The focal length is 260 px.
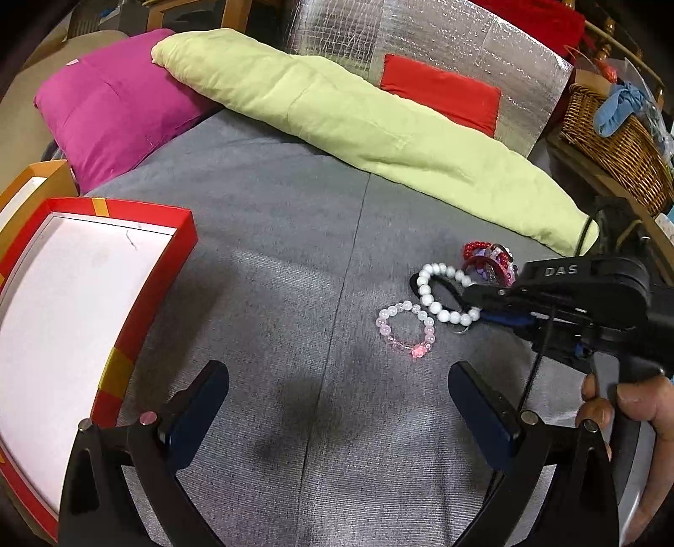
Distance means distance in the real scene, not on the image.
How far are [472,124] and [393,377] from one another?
0.837 meters

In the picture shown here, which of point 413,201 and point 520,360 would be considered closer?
point 520,360

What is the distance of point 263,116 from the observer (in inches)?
11.39

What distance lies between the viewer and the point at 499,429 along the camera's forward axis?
59 mm

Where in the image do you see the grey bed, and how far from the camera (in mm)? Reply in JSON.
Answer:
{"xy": [261, 236], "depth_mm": 214}

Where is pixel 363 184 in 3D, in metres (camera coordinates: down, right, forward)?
(-0.133, 0.035, 0.311)

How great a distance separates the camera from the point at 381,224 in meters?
0.262

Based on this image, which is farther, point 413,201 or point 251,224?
point 413,201

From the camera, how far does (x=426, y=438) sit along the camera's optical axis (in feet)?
0.450

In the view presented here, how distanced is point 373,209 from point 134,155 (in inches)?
13.39

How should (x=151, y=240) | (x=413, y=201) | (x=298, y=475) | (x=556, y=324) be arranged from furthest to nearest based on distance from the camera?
(x=413, y=201), (x=151, y=240), (x=556, y=324), (x=298, y=475)

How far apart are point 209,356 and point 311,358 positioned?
0.211 ft

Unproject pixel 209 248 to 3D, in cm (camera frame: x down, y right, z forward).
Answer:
(-3.3, -10.3, 19.2)

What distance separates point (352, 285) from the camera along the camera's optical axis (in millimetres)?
204

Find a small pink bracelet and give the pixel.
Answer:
[407, 330]

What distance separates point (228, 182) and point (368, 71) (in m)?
0.771

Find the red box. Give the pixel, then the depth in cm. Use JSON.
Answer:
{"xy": [143, 303], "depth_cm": 12.5}

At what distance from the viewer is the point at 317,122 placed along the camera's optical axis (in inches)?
11.35

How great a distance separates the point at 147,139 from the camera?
25.4 cm

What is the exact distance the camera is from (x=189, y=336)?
0.145m
